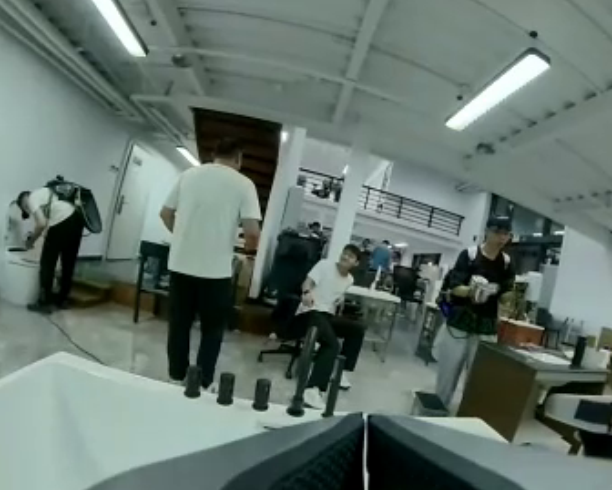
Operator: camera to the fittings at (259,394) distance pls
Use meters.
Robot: 0.73
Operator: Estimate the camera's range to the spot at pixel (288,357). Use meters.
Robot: 2.68
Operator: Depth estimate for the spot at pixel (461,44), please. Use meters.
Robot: 1.73
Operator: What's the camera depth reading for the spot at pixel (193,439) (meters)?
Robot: 0.56
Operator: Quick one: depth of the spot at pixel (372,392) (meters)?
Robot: 2.18
